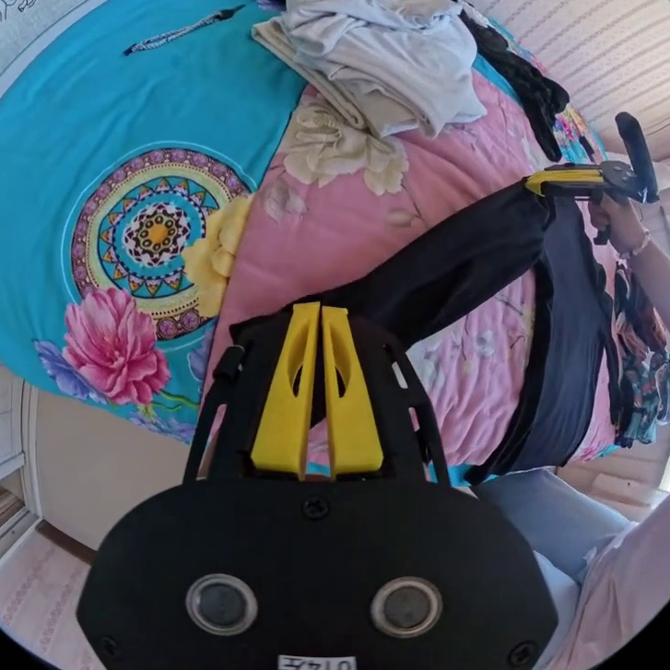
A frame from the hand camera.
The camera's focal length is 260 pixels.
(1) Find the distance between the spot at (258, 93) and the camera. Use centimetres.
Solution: about 20.5 centimetres
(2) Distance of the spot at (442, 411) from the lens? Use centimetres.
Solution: about 27.7 centimetres
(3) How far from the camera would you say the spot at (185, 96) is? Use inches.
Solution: about 6.9 inches
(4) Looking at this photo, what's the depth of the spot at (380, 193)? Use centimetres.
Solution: about 23.7 centimetres
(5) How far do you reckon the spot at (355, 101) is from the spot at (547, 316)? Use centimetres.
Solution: about 41.3 centimetres
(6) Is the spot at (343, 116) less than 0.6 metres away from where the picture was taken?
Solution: yes
